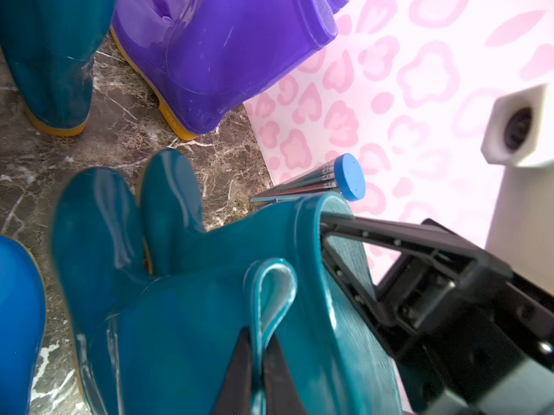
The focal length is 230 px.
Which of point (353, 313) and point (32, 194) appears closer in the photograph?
point (353, 313)

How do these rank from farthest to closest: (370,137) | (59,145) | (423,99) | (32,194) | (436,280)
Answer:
(370,137) > (423,99) > (59,145) > (32,194) > (436,280)

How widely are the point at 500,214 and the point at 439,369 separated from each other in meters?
0.09

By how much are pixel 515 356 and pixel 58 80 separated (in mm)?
331

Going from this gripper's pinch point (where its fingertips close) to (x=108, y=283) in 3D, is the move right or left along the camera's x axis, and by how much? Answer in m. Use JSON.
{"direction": "left", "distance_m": 0.155}

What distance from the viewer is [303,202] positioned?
132 millimetres

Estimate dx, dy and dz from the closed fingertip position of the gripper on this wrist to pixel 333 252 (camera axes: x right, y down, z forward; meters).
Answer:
(0.041, -0.026, 0.044)

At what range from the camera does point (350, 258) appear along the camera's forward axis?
144 millimetres

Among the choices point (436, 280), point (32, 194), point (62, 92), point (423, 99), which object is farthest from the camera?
point (423, 99)

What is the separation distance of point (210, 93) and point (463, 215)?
1.447 ft

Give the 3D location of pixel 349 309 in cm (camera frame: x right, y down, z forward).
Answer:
(4.1, 5.6, 13.9)

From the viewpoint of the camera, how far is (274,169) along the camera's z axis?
61.0 cm

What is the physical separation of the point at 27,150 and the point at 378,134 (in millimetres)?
519

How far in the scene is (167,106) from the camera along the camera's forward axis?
35.3 cm

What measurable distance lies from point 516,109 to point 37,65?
0.33 meters

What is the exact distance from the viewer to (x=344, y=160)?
1.123ft

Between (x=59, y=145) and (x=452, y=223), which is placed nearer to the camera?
(x=59, y=145)

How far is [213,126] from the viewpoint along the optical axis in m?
0.37

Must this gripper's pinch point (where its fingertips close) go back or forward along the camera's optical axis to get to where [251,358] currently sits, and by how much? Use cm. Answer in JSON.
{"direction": "back", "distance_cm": 2.1}

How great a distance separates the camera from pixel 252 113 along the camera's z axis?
0.60 metres

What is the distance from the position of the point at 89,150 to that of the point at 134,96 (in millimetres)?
112

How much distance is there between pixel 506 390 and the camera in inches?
3.76

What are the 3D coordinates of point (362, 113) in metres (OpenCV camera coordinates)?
(0.159, -0.167, 0.459)

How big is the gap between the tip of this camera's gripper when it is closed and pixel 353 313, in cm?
6.9

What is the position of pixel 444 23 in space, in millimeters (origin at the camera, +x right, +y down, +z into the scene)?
(242, -251, 361)

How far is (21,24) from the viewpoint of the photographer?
0.491 ft

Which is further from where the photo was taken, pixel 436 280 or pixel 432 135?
pixel 432 135
